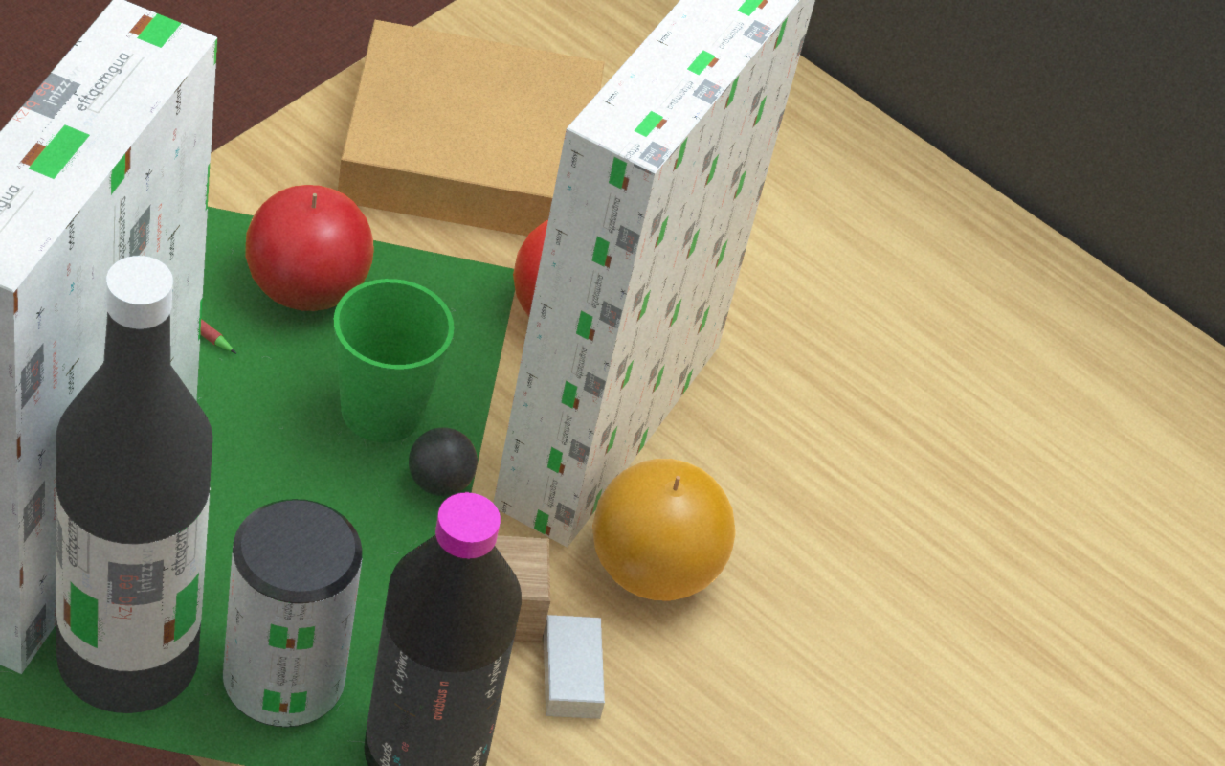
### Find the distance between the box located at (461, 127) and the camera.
Depth: 1.70 metres.

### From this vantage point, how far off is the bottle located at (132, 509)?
Approximately 1.30 metres.

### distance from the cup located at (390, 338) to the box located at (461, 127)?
Around 0.19 metres, point to point.

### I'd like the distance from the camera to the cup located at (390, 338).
I'd say 1.58 metres.

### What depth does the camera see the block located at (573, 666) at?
1.47 metres.

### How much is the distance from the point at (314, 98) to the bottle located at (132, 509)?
About 0.52 metres.

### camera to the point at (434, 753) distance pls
Roughly 1.39 metres from the viewpoint.

